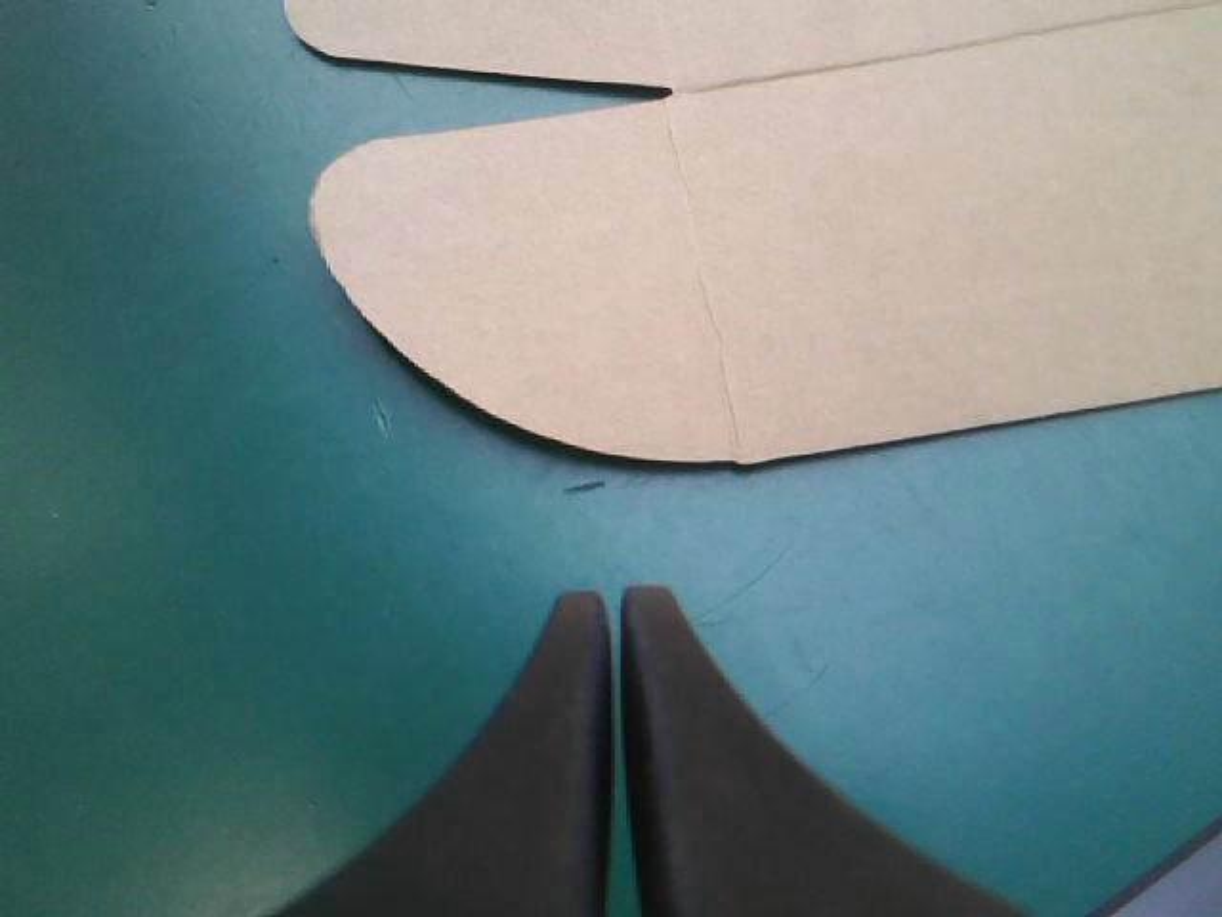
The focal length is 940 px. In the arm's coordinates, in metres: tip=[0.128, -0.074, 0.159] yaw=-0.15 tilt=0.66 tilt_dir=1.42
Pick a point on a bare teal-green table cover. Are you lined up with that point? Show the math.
Bare teal-green table cover: pixel (193, 575)
Where the gripper would land if it went straight down: (614, 678)
Error right in the picture ≈ -0.097 m
Error up in the picture ≈ 0.025 m
Picture right, in the arm's axes = (cos(yaw), sin(yaw)) = (cos(-0.15), sin(-0.15)) = (0.989, -0.149)
Picture up, in the arm's axes = (-sin(yaw), cos(yaw)) = (0.149, 0.989)
Move = error right × picture right + error up × picture up = -0.097 × (0.989, -0.149) + 0.025 × (0.149, 0.989) = (-0.092, 0.039) m
Goal = tip + move = (0.128, -0.074) + (-0.092, 0.039) = (0.036, -0.035) m
Length of the move = √((-0.092)² + 0.039²) = 0.100 m
Lined up (within 0.02 m)? 0.100 ≥ 0.02, so no
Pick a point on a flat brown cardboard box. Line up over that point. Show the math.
Flat brown cardboard box: pixel (917, 230)
Where the gripper would land if it went straight down: (614, 678)
Error right in the picture ≈ 0.078 m
Error up in the picture ≈ 0.105 m
Picture right, in the arm's axes = (cos(yaw), sin(yaw)) = (cos(-0.15), sin(-0.15)) = (0.989, -0.149)
Picture up, in the arm's axes = (-sin(yaw), cos(yaw)) = (0.149, 0.989)
Move = error right × picture right + error up × picture up = 0.078 × (0.989, -0.149) + 0.105 × (0.149, 0.989) = (0.093, 0.092) m
Goal = tip + move = (0.128, -0.074) + (0.093, 0.092) = (0.221, 0.018) m
Length of the move = √(0.093² + 0.092²) = 0.131 m
Lined up before moving (within 0.02 m)? 0.131 ≥ 0.02, so no
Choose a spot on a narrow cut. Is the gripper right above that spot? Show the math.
Narrow cut: pixel (512, 98)
Where the gripper would land if it went straight down: (614, 678)
Error right in the picture ≈ -0.024 m
Error up in the picture ≈ 0.149 m
Picture right, in the arm's axes = (cos(yaw), sin(yaw)) = (cos(-0.15), sin(-0.15)) = (0.989, -0.149)
Picture up, in the arm's axes = (-sin(yaw), cos(yaw)) = (0.149, 0.989)
Move = error right × picture right + error up × picture up = -0.024 × (0.989, -0.149) + 0.149 × (0.149, 0.989) = (-0.002, 0.151) m
Goal = tip + move = (0.128, -0.074) + (-0.002, 0.151) = (0.126, 0.077) m
Length of the move = √((-0.002)² + 0.151²) = 0.151 m
Lined up (within 0.02 m)? 0.151 ≥ 0.02, so no
